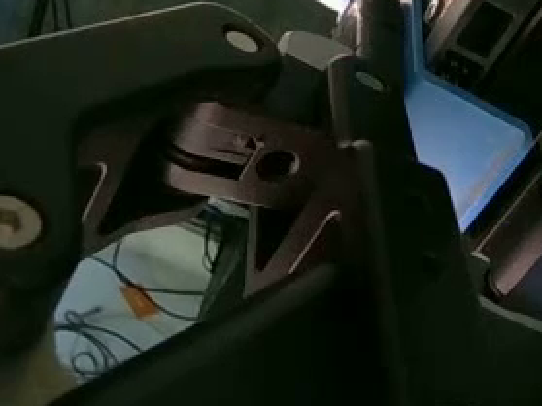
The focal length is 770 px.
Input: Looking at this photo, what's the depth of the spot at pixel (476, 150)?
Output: Approximately 13.2cm.
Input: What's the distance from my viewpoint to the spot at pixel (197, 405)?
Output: Approximately 6.9cm.
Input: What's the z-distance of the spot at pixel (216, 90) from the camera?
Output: Approximately 10.6cm.
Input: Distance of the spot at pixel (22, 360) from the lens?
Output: Approximately 7.8cm.
